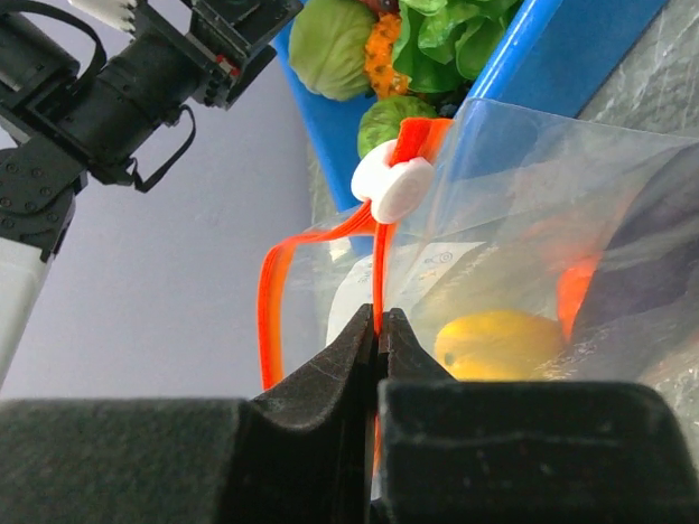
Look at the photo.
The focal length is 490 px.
What's the depth to point (392, 16) in inches?

16.2 inches

Could you estimate how far point (38, 160) is from the camera in inches?

13.7 inches

how far is it point (376, 353) to point (82, 167)
Report lengths in inches.

12.7 inches

Does the gap between the lens and point (394, 18) exceed 10 inches? Write 1 for yes and 0 for no.

1

Okay, point (82, 167) versus point (686, 61): which one's closer to the camera?

Point (686, 61)

At what distance from the camera does point (31, 115) appear in inches?

13.8 inches

